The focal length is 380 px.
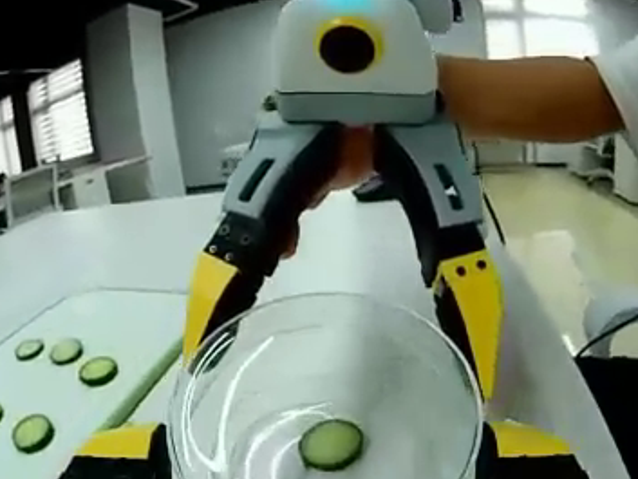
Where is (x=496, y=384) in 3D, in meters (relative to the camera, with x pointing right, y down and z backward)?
(0.102, 0.084, -0.193)

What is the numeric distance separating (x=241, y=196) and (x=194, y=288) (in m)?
0.046

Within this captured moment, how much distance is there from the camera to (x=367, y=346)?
0.152 metres

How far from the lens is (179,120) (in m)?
4.907

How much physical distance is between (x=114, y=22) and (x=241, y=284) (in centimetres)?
483.6

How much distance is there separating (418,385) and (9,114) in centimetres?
617.6

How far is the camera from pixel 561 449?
72mm

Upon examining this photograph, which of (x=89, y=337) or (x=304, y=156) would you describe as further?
(x=89, y=337)

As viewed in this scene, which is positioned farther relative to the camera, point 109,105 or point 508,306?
point 109,105

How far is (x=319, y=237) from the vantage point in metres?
0.472

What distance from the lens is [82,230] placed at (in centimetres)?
68.9

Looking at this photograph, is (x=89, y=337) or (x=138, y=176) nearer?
(x=89, y=337)

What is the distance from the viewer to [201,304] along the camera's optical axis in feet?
0.470

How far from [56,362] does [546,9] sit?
213.61 inches

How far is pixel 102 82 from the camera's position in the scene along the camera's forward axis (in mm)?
3759

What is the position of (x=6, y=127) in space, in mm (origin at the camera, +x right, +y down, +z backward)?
(-4486, -1605, -3934)

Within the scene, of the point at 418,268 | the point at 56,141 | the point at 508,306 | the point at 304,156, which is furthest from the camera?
the point at 56,141

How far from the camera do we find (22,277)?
0.452 metres

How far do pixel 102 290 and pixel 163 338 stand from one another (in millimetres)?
160

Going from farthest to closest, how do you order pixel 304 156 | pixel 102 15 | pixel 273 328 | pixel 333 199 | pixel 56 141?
pixel 56 141 → pixel 102 15 → pixel 333 199 → pixel 304 156 → pixel 273 328

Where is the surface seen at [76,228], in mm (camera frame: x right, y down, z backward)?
(-525, -24, -710)

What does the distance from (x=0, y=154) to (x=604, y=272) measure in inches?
259.56

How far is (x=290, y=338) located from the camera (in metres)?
0.153
